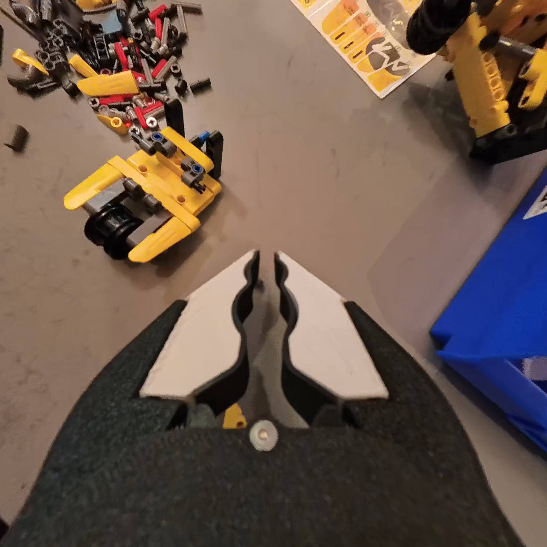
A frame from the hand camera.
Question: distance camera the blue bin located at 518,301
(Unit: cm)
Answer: I'd estimate 14cm.

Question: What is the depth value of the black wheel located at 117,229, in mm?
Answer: The camera is 145mm from the black wheel located at 117,229.

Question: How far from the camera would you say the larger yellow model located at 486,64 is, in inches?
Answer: Its depth is about 7in.

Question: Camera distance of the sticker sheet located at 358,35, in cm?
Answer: 22cm or so.

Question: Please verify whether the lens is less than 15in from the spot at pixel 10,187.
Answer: Yep

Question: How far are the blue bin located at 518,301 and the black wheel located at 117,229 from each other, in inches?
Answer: Somewhere around 9in.

